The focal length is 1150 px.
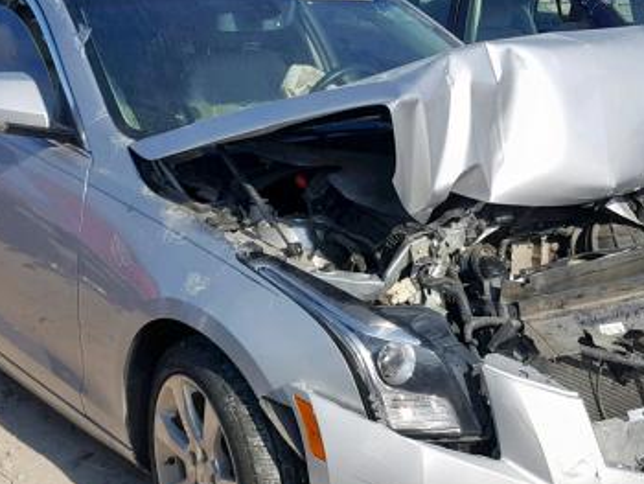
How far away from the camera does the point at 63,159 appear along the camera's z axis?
3.54m

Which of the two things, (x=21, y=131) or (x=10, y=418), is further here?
(x=10, y=418)

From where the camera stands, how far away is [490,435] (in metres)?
2.62

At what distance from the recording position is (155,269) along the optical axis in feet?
10.2

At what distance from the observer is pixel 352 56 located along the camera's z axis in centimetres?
411

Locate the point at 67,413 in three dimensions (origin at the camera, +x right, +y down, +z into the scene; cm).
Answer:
(-82, 55, 371)

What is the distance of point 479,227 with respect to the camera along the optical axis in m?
3.20

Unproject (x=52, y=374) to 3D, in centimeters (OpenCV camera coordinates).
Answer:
(-87, 43, 370)

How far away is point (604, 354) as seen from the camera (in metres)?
3.01

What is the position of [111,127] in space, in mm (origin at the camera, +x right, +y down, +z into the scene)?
(-626, -338, 3465)

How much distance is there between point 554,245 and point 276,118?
953 millimetres

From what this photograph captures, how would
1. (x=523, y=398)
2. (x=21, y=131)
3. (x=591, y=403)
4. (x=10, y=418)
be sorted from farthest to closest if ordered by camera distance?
(x=10, y=418) > (x=21, y=131) > (x=591, y=403) > (x=523, y=398)

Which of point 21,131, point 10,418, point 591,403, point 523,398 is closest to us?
point 523,398

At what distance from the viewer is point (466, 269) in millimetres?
3135

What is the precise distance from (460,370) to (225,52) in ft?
5.35

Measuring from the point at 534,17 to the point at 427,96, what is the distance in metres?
3.89

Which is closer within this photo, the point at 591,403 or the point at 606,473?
the point at 606,473

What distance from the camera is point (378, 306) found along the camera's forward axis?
2.90 metres

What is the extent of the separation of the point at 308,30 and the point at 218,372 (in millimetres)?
1610

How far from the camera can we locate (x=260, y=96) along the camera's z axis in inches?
150

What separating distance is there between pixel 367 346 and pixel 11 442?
200 cm

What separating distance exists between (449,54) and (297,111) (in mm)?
427

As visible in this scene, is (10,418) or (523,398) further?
(10,418)
